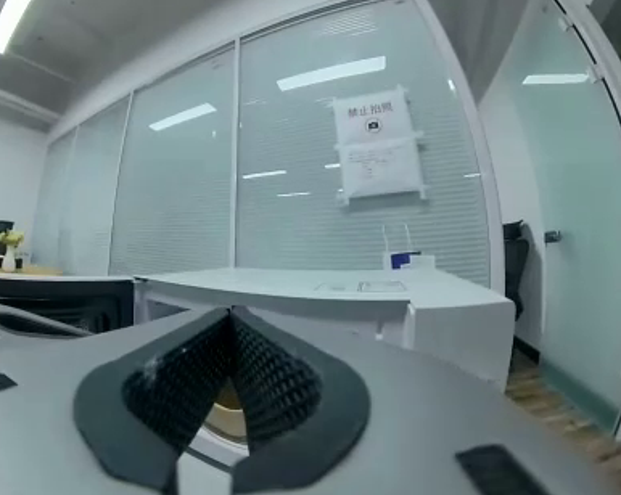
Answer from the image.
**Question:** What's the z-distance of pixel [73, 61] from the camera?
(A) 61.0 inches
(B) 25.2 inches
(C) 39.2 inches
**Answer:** (A)

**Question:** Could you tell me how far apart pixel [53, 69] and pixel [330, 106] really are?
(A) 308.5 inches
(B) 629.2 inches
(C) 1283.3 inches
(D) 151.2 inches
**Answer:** (D)

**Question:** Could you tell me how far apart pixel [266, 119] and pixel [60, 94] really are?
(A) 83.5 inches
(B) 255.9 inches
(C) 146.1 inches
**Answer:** (C)

